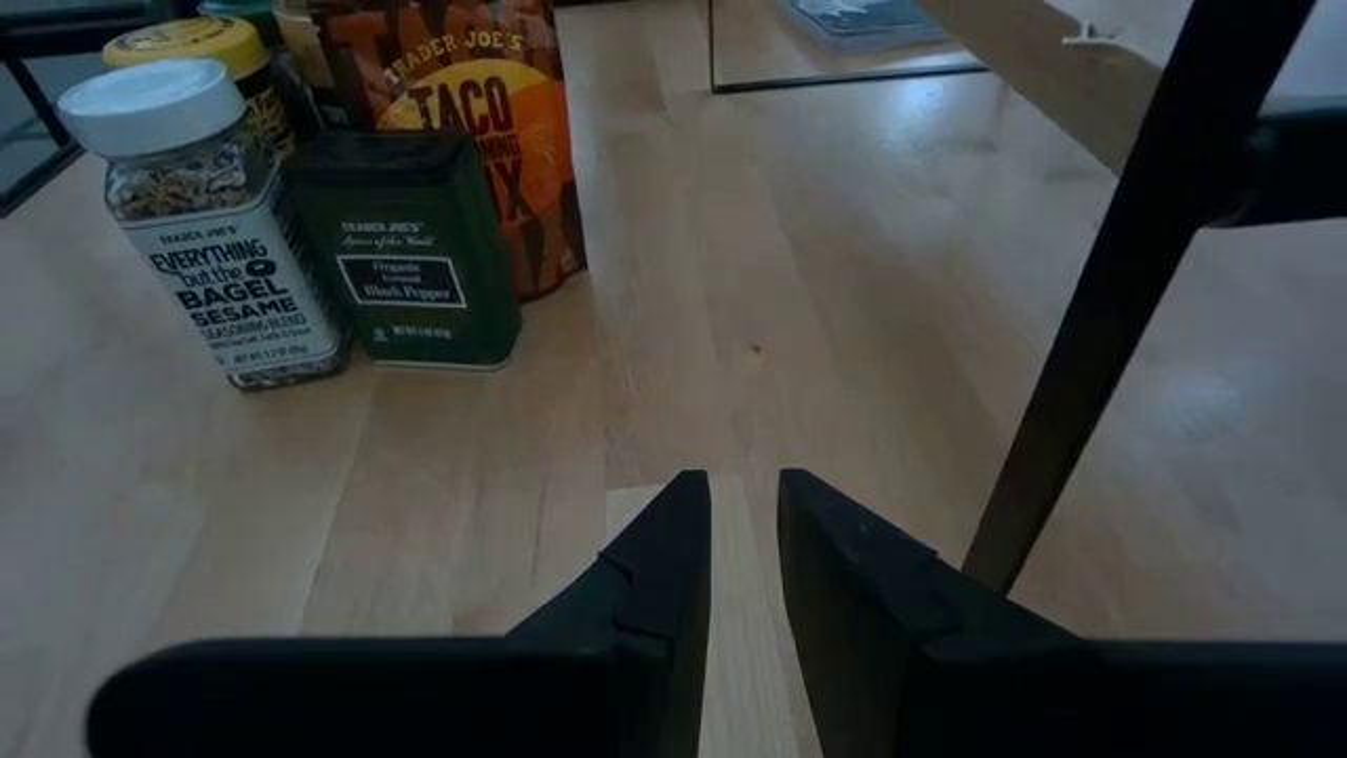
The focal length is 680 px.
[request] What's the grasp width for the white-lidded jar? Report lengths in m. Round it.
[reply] Looks like 0.05 meters.
